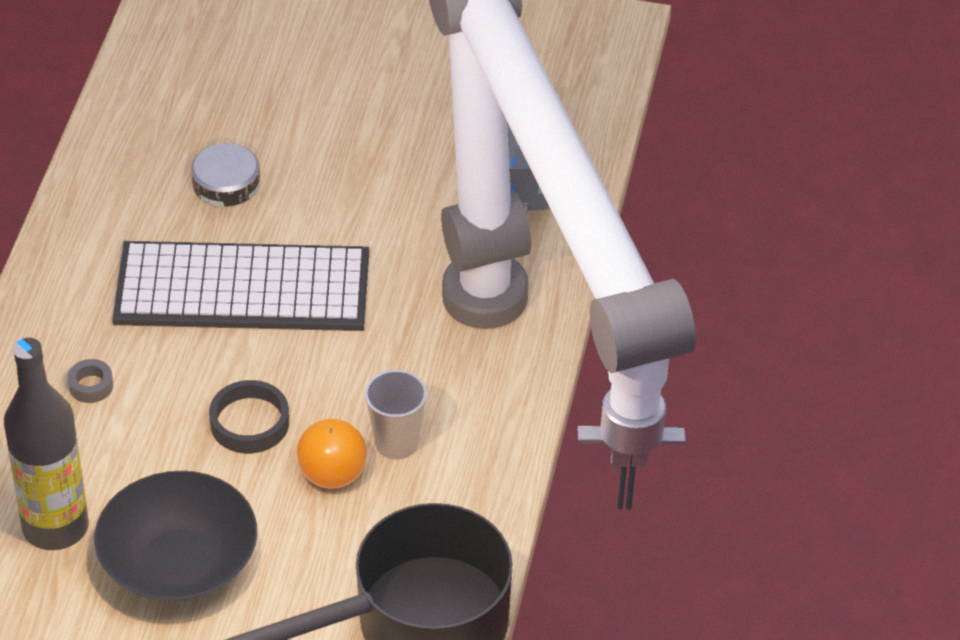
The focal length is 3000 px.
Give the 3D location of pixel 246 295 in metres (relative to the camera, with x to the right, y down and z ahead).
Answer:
(-0.281, -0.029, 3.604)

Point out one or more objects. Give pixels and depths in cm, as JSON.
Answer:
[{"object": "cup", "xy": [396, 412], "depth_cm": 347.1}, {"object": "bowl", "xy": [175, 535], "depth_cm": 337.7}]

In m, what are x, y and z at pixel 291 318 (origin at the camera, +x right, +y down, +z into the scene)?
(-0.225, -0.002, 3.584)

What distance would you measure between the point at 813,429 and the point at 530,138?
166.5 centimetres

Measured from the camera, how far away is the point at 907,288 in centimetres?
493.3

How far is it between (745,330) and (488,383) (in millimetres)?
1398

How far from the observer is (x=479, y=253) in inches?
137.94

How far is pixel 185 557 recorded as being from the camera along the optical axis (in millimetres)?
3356

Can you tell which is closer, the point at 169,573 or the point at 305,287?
the point at 169,573

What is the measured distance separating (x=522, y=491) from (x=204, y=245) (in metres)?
0.532

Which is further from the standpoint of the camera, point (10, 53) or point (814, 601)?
point (10, 53)

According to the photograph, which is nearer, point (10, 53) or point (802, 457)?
point (802, 457)

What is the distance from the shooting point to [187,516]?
3.389 meters

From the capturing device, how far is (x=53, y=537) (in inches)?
131.86

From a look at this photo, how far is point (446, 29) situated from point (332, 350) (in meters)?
0.466

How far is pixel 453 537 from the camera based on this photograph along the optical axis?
333.0 centimetres

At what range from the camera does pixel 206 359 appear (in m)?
3.558

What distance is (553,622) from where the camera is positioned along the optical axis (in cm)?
447.6
